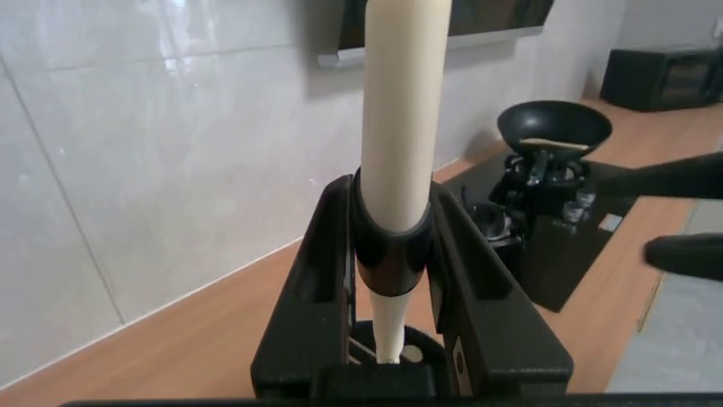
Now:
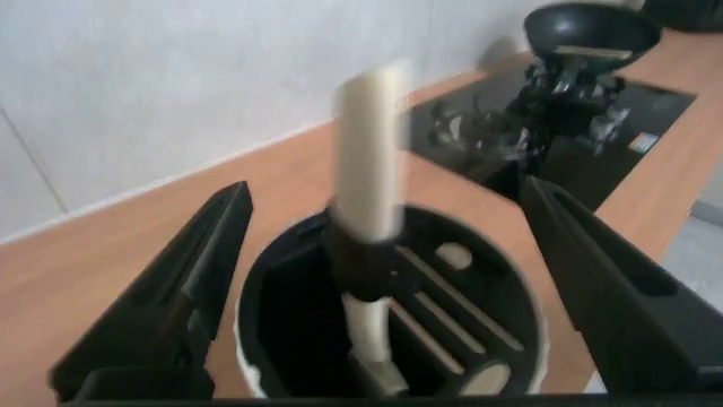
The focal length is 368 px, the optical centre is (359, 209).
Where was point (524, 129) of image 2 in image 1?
[507, 216]
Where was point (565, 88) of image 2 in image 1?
[537, 181]
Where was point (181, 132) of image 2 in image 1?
[218, 245]
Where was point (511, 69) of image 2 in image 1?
[491, 159]
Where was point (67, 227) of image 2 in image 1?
[127, 336]
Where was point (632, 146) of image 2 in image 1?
[601, 225]
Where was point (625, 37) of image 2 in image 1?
[583, 130]
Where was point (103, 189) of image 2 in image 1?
[154, 299]
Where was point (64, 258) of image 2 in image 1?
[129, 365]
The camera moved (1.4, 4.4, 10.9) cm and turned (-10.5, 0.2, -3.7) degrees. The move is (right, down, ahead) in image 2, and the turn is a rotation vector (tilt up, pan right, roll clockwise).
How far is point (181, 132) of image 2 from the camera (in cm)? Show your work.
In image 1: (218, 245)
Lens distortion: small
Corrected for the turn = (218, 245) rotated by (10.5, -0.2, 3.7) degrees = (217, 168)
Shift in x = 217 - 181 = 36 px
Pixels from centre = 217 - 359 = -142 px
Depth = (focal length * move right - pixels from centre * move ahead) / shift = (368 * 1.4 - (-142) * 10.9) / 36 = (515.2 - (-1547.8)) / 36 = 2063 / 36 = 57.3 cm
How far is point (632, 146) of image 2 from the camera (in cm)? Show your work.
In image 1: (601, 225)
Lens distortion: small
Corrected for the turn = (601, 225) rotated by (10.5, -0.2, 3.7) degrees = (601, 173)
Shift in x = 601 - 632 = -31 px
Pixels from centre = 601 - 359 = 242 px
Depth = (focal length * move right - pixels from centre * move ahead) / shift = (368 * 1.4 - 242 * 10.9) / (-31) = (515.2 - 2637.8) / (-31) = -2122.6 / (-31) = 68.5 cm
